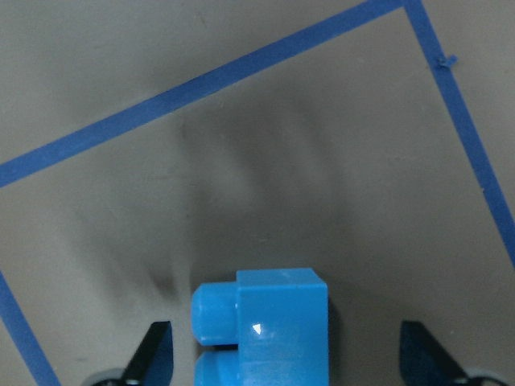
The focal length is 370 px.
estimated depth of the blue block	154 mm.
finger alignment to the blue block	8 mm left, then 9 mm up.
